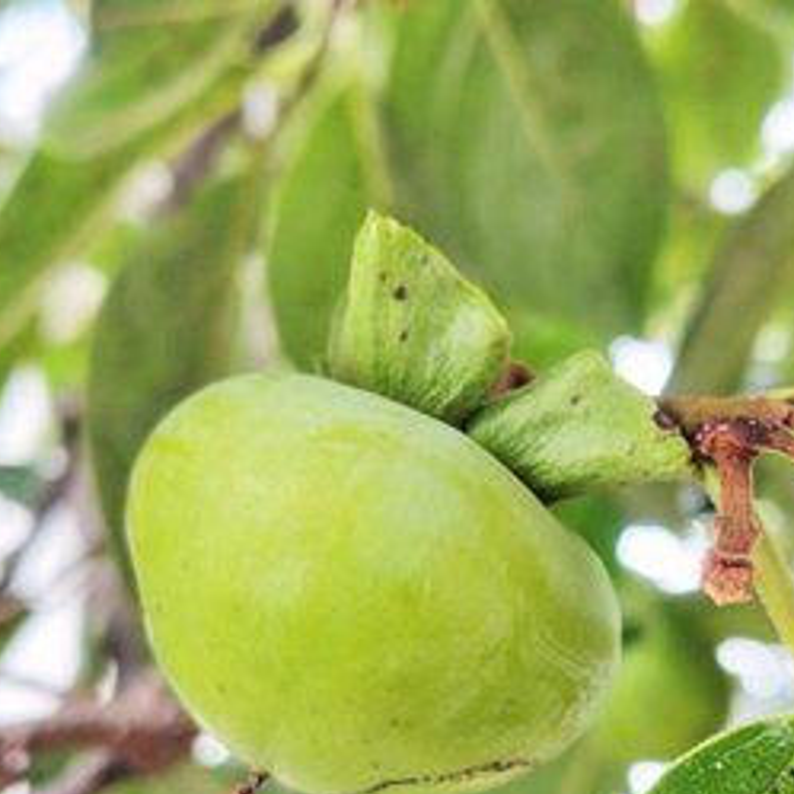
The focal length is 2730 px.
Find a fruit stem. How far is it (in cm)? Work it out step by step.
Position in the image: (735, 486)
Edge pixels: (728, 604), (735, 416)
Size in pixels = sqrt((735 - 728)**2 + (604 - 416)**2) = 188 px
Actual size ~ 1.8 cm
Depth = focal length * actual size / size in pixels = 2730 * 1.8 / 188 = 26.1 cm
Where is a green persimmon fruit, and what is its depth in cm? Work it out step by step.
Position in the image: (361, 591)
Edge pixels: (138, 463), (585, 725)
Size in pixels = sqrt((585 - 138)**2 + (725 - 463)**2) = 518 px
Actual size ~ 4.9 cm
Depth = focal length * actual size / size in pixels = 2730 * 4.9 / 518 = 25.8 cm
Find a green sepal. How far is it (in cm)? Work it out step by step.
Position in the image: (581, 432)
Edge pixels: (470, 422), (687, 444)
Size in pixels = sqrt((687 - 470)**2 + (444 - 422)**2) = 218 px
Actual size ~ 2.1 cm
Depth = focal length * actual size / size in pixels = 2730 * 2.1 / 218 = 26.3 cm
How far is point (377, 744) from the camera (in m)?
0.259
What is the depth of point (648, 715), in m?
0.402
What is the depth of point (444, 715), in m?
0.258
